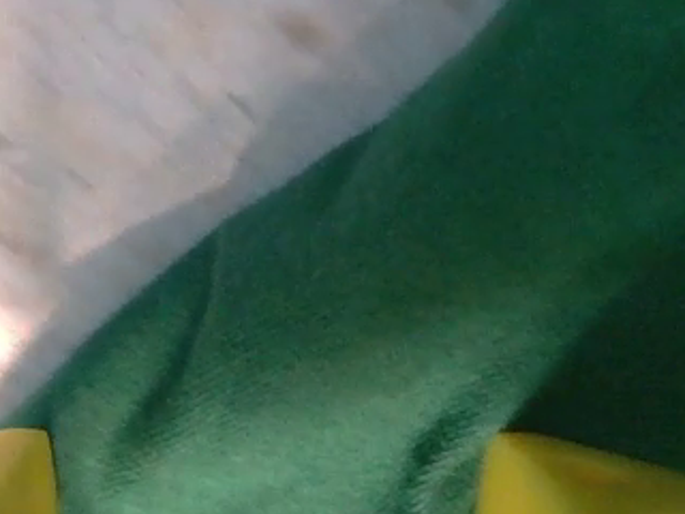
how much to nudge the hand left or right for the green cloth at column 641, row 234 Close to 3.5 cm right.
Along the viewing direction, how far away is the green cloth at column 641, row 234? The green cloth at column 641, row 234 sits about 7.9 cm away.
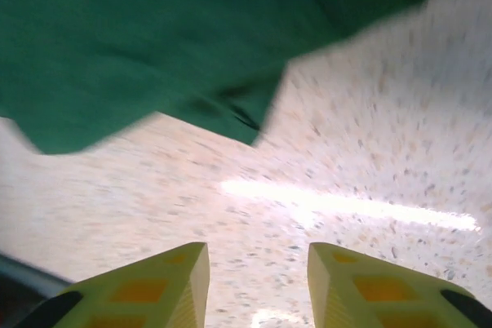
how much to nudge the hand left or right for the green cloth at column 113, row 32 Close to 9.1 cm left.
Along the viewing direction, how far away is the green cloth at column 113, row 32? The green cloth at column 113, row 32 sits about 20.2 cm away.
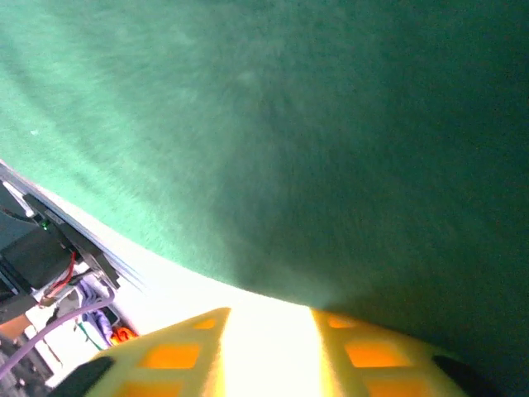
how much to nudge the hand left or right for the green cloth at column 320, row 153 Close to 1.0 cm right.
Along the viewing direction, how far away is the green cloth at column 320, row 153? The green cloth at column 320, row 153 sits about 6.7 cm away.
